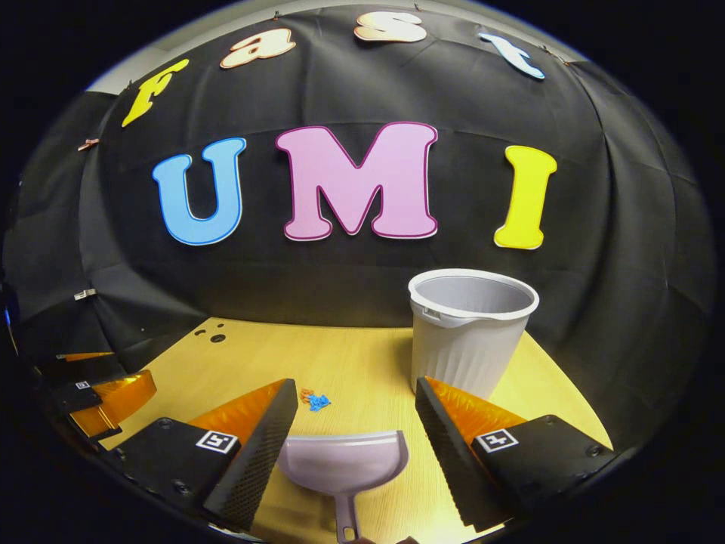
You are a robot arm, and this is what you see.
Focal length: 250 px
sensor-to-point at 340,365 distance:
20.4 inches.
sensor-to-point at 523,151 distance:
16.8 inches.
estimated 3D distance, the point at 446,412 to the point at 387,299:
20.7 inches.
farther from viewpoint the point at 525,265 vs the point at 446,412:
The point at 525,265.
measured depth of the point at 387,299:
24.4 inches.
measured depth of the point at 470,215:
20.1 inches.
depth of the point at 520,335:
12.1 inches.
